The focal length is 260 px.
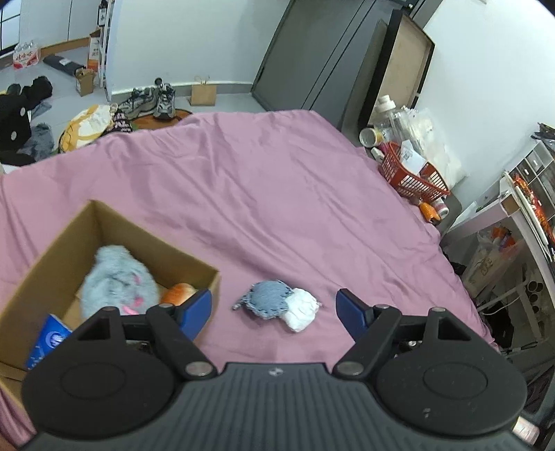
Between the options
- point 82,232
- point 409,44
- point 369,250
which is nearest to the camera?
point 82,232

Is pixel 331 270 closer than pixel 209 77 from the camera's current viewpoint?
Yes

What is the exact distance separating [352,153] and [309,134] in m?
0.109

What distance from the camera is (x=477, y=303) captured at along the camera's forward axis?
0.691 m

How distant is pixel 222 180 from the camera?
0.382 m

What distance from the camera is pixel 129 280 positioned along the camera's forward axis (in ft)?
0.663

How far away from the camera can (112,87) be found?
0.939 metres

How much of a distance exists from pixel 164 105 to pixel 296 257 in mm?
1082

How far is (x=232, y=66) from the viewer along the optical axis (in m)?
1.267

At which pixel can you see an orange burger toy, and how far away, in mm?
[178, 291], 223 mm

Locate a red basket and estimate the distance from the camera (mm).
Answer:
(413, 173), 527 mm

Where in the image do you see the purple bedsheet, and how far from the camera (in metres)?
(263, 194), 0.399 metres

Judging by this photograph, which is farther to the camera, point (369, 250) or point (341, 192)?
point (341, 192)

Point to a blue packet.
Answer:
(48, 340)

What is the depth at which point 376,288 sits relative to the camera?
0.371 metres

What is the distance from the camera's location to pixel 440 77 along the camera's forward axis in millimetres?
699

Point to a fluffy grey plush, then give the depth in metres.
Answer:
[116, 279], 0.197 metres

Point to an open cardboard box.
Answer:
[62, 243]

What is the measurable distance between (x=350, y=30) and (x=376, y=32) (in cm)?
53.7

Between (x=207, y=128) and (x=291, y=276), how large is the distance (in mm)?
304

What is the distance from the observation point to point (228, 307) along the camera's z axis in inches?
11.23

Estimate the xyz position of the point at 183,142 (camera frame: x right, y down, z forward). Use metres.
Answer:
(-0.155, -0.152, 0.403)

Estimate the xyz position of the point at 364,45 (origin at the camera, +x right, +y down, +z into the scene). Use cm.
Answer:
(39.8, -82.2, 87.1)
